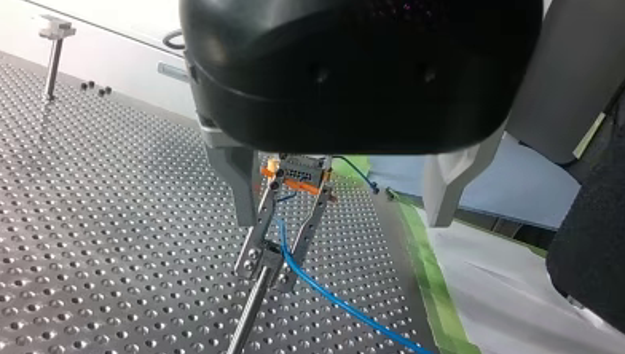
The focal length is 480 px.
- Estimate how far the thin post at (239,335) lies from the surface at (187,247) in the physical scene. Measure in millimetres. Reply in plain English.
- It comes to 212 millimeters.
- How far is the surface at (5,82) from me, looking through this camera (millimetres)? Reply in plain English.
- Depth: 702 millimeters.
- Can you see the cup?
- no
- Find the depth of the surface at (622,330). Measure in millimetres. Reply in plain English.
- Approximately 728 millimeters.
